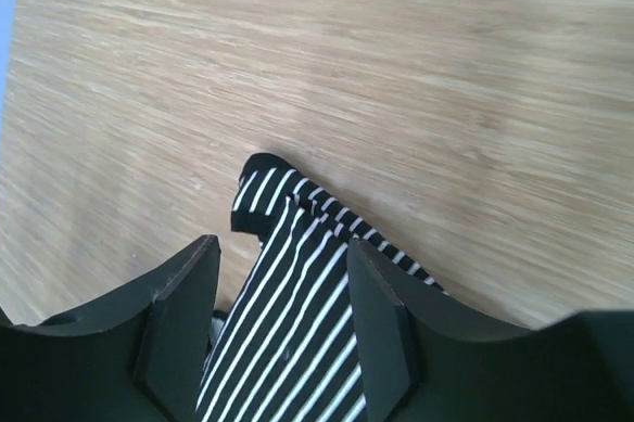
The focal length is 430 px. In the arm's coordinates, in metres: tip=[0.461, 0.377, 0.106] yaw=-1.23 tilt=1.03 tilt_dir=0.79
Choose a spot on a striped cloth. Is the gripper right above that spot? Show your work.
Striped cloth: at (280, 389)
Going straight down, the gripper lands at: (385, 232)
Offset right in the picture ≈ -0.046 m
Offset up in the picture ≈ -0.084 m
Picture right, in the arm's axes = (cos(yaw), sin(yaw)) = (cos(-1.23), sin(-1.23)) = (0.334, -0.942)
Picture up, in the arm's axes = (-sin(yaw), cos(yaw)) = (0.942, 0.334)
Move = offset right · picture right + offset up · picture up = -0.046 · (0.334, -0.942) + (-0.084) · (0.942, 0.334) = (-0.094, 0.015) m
Target = tip + move = (0.461, 0.377) + (-0.094, 0.015) = (0.367, 0.392) m
Distance to move = √((-0.094)² + 0.015²) = 0.095 m
Lined up (within 0.02 m)? 0.095 ≥ 0.02, so no
